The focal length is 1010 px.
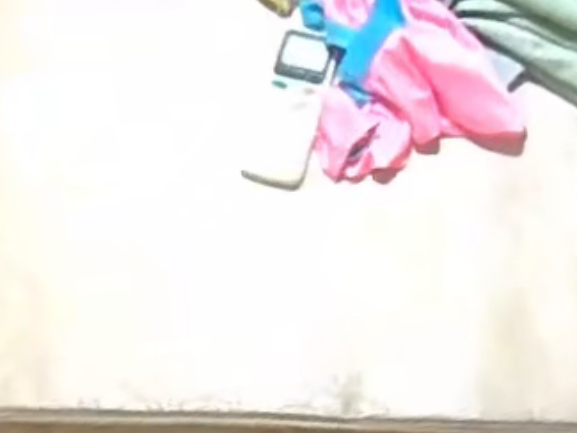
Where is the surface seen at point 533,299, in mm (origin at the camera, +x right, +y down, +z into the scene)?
(217, 74, 878)

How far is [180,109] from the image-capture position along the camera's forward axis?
0.974 m

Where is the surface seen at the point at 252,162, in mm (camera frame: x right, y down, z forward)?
(-32, -50, 940)

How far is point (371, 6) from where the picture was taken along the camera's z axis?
92.8 centimetres

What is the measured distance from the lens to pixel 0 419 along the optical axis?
905 mm

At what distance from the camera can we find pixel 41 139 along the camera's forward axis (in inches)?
38.67

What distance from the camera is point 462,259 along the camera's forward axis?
890 millimetres

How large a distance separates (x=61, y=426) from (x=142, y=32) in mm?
382

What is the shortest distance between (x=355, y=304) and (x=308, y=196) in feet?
0.357

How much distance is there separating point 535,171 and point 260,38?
0.293 metres

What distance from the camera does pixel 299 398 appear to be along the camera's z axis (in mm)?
886

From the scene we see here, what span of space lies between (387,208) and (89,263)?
0.894 feet

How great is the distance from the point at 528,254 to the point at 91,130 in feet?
1.402

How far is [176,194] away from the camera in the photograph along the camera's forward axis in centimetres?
94.6

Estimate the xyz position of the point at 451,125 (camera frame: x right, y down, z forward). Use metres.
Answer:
(0.151, -0.085, 0.920)

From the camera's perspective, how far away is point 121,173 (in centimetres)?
95.9

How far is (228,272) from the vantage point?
0.920 metres

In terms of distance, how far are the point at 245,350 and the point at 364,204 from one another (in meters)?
0.168
